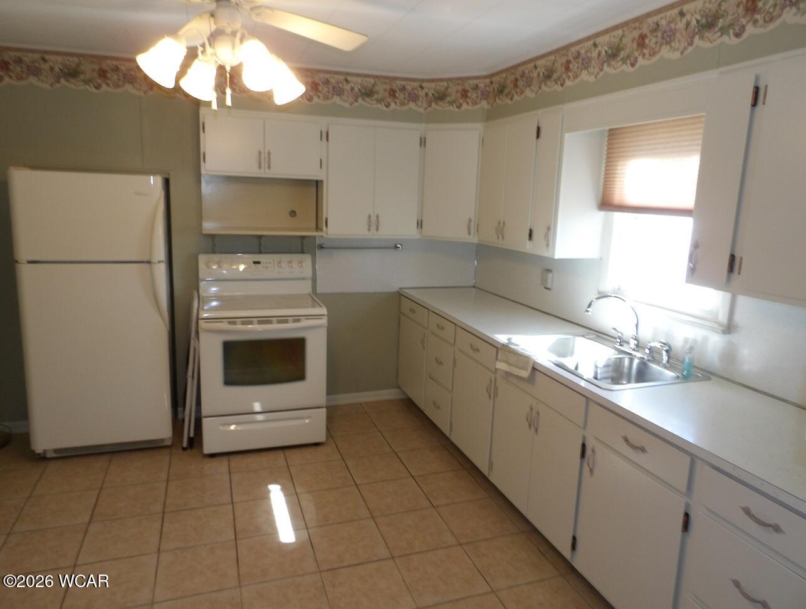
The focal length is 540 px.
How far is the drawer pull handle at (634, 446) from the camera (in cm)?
192.8
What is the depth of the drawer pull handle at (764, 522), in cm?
138.2
